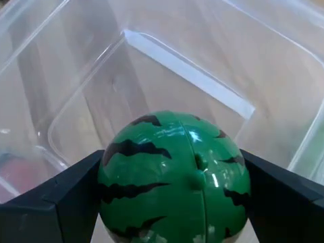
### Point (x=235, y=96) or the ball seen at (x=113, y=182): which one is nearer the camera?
The ball seen at (x=113, y=182).

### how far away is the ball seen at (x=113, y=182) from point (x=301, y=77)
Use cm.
About 17.8 centimeters.

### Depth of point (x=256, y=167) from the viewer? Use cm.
About 8.6 centimeters.

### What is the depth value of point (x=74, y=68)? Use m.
About 0.172 meters.

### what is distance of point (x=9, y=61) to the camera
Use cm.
About 17.0 centimeters.

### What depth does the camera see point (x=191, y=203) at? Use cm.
About 6.8 centimeters.

